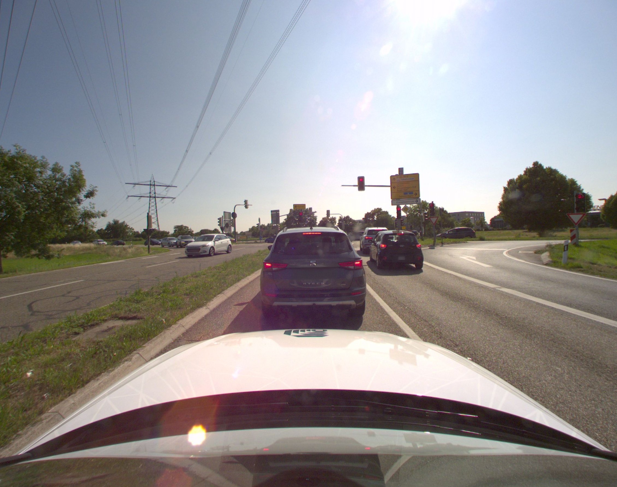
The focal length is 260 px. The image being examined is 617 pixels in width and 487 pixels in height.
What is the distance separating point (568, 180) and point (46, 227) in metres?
53.9

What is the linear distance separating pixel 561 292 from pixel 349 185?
66.5 feet

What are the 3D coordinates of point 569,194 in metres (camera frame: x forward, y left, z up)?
(34.67, -33.49, 6.31)

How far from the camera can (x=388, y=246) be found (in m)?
10.0

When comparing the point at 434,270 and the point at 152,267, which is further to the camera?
the point at 152,267

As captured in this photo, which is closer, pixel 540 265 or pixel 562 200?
pixel 540 265

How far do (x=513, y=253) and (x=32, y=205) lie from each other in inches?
940

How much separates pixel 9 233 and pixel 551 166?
5464 cm

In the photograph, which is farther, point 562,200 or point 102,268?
point 562,200

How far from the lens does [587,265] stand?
32.4 feet

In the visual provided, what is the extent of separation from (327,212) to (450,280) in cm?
4389

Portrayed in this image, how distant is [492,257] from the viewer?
13.4 meters

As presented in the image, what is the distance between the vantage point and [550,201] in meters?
35.3

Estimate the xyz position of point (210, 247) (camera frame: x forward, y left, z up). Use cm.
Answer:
(1717, 645, -26)

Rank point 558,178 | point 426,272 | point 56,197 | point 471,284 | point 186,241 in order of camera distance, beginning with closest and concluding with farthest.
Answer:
point 471,284
point 426,272
point 56,197
point 186,241
point 558,178

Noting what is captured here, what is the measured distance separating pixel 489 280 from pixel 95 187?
17.6 metres

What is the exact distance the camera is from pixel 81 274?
9.78 meters

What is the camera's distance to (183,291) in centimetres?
594

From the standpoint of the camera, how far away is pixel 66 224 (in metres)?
12.6

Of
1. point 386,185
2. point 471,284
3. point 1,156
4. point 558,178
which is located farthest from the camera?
point 558,178

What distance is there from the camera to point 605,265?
10.7 m

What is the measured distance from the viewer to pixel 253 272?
30.3 feet

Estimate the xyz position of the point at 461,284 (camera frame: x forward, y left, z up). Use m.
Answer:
(7.39, -4.15, -1.08)
